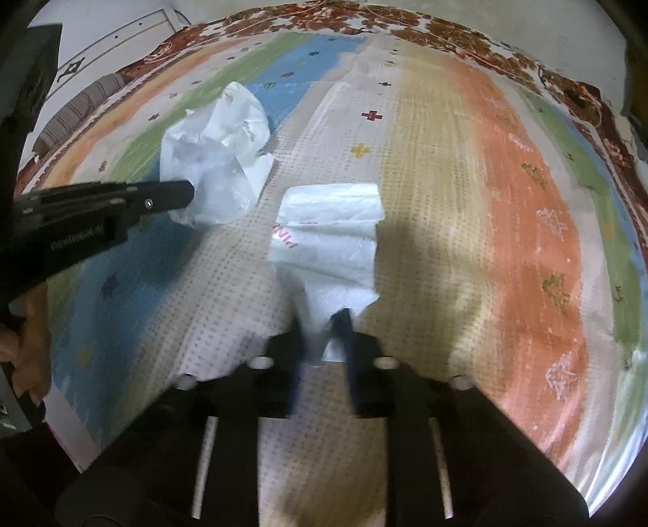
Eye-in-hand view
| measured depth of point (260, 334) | 121 millimeters. |
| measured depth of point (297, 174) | 178 millimeters. |
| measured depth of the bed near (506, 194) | 169 millimeters. |
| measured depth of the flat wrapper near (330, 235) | 146 millimeters. |
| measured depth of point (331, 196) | 162 millimeters. |
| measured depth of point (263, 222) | 158 millimeters. |
